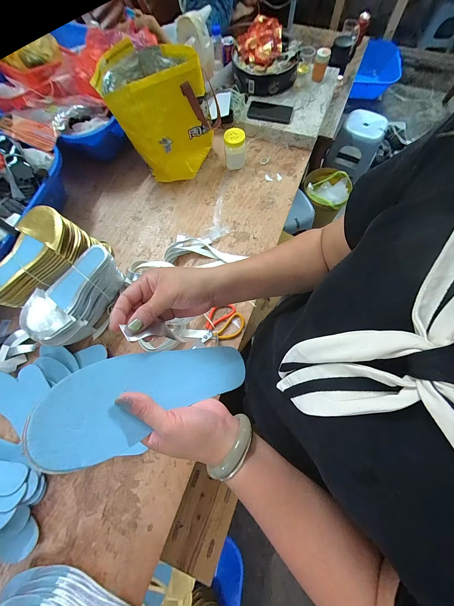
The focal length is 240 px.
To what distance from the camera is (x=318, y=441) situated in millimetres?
177

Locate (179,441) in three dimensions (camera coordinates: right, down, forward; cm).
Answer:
(-4.7, 13.6, 23.2)

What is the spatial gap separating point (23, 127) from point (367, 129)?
5.790 ft

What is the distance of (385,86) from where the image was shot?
1.834 metres

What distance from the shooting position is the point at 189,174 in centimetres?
85.8

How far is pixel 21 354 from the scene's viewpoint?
68.1 centimetres

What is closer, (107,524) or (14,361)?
(107,524)

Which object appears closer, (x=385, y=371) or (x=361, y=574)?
(x=385, y=371)

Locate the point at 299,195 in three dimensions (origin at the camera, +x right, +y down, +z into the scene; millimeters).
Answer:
(363, -539, 1183)

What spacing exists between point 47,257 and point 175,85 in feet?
1.909

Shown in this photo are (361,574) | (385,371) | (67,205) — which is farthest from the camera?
(67,205)

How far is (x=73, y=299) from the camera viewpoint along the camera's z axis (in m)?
0.574

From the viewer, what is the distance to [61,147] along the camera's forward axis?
2.458ft

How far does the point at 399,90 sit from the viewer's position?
190.5cm

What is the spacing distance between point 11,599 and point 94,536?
14.6 cm

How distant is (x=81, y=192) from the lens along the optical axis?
2.874 ft

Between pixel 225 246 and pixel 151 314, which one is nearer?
pixel 151 314

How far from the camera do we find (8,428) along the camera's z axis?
638mm

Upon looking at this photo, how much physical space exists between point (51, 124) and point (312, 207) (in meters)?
1.132

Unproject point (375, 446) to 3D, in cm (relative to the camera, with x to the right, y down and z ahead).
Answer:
(9.2, 8.9, 14.6)

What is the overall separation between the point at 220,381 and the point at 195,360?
47mm

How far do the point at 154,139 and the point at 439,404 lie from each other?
88.3 cm

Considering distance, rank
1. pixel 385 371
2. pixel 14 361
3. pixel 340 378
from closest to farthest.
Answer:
pixel 385 371 < pixel 340 378 < pixel 14 361
